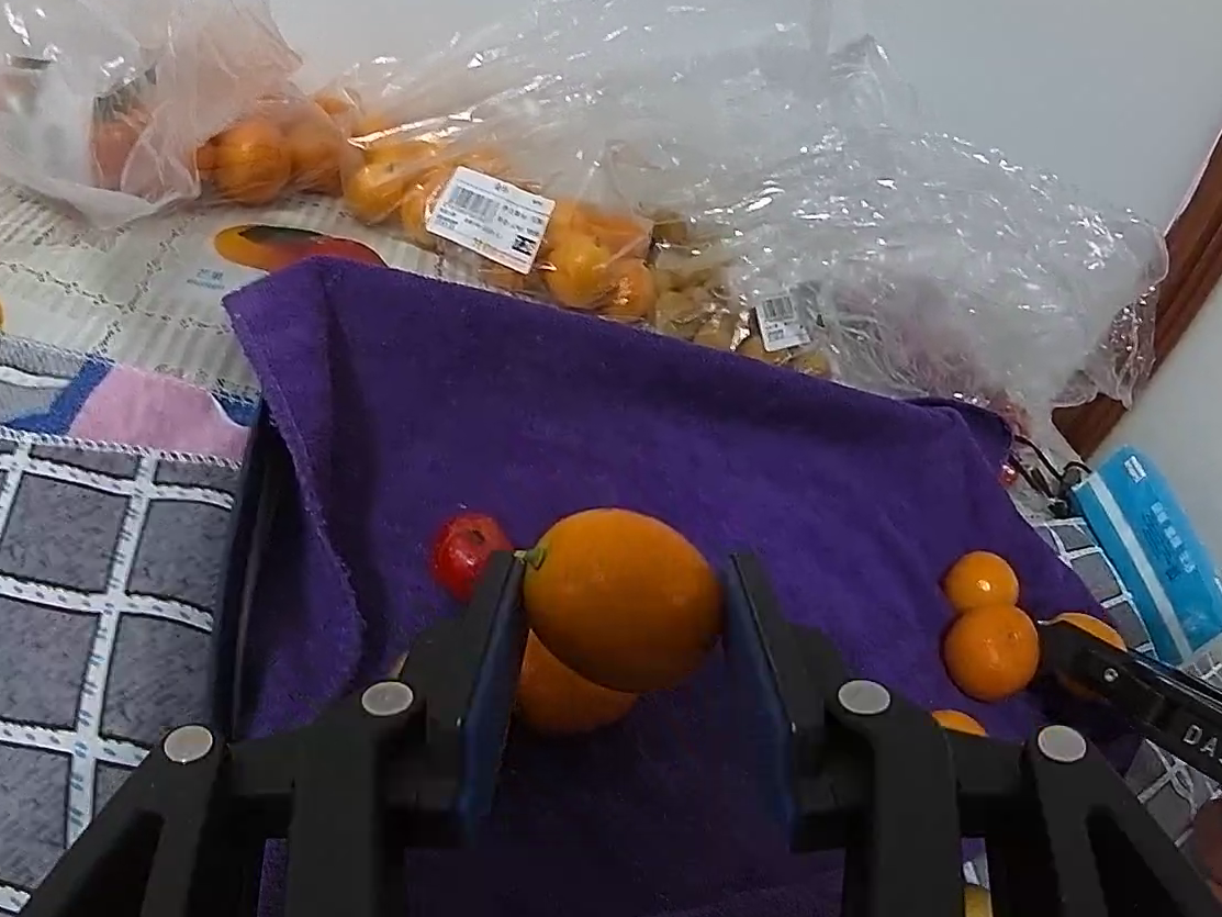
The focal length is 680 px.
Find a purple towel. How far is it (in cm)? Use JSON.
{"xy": [630, 858], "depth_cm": 13.6}
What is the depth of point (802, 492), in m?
0.28
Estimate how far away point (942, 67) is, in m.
0.39
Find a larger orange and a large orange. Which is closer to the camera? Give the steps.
Larger orange: at (557, 704), depth ~ 14.3 cm
Large orange: at (618, 595), depth ~ 10.5 cm
Compare the depths: 10.5 < 14.3
Answer: large orange
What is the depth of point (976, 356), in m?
0.36
